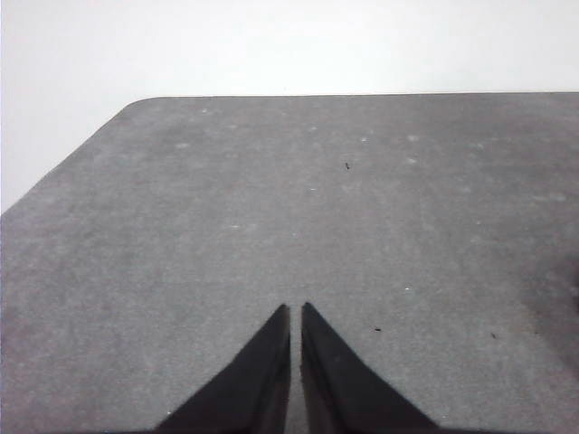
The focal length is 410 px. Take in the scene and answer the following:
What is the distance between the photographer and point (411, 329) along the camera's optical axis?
271 mm

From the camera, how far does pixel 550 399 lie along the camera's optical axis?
8.95 inches

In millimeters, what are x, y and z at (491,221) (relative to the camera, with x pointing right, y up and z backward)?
(178, -4, -377)

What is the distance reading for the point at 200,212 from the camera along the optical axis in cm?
40.0

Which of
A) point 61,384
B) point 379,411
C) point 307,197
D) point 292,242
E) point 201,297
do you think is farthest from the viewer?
point 307,197

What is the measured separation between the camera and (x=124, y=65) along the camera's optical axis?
2.252 feet

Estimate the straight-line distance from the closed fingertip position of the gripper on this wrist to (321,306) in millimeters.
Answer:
171

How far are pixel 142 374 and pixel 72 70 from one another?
2.045ft

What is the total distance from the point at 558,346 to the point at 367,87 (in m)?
0.548

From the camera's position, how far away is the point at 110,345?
0.265 metres

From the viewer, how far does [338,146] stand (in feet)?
1.743

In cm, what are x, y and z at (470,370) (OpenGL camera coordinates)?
(10.3, -9.1, -24.4)

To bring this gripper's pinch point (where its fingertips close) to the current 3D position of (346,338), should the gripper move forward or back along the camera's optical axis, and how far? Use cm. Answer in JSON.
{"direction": "forward", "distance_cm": 14.2}

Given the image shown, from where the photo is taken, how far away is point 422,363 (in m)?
0.250

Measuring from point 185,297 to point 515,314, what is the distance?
231 millimetres

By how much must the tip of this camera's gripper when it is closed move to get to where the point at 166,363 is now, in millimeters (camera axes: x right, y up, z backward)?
(-80, -60, -129)

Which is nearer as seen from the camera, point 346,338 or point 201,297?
point 346,338

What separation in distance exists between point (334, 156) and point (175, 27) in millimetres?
365

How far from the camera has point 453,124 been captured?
0.590 m

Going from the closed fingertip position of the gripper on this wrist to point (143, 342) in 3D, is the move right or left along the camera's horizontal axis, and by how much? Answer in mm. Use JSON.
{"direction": "left", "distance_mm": 100}

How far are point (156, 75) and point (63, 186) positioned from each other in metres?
0.318

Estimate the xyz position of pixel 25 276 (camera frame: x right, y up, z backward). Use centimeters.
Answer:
(-21.3, -4.6, -32.6)

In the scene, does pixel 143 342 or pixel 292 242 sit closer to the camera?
pixel 143 342

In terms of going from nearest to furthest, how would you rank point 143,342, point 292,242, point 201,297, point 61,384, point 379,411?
point 379,411 < point 61,384 < point 143,342 < point 201,297 < point 292,242

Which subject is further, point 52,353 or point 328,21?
point 328,21

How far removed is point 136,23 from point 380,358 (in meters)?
0.640

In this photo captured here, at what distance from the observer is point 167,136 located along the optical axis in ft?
1.887
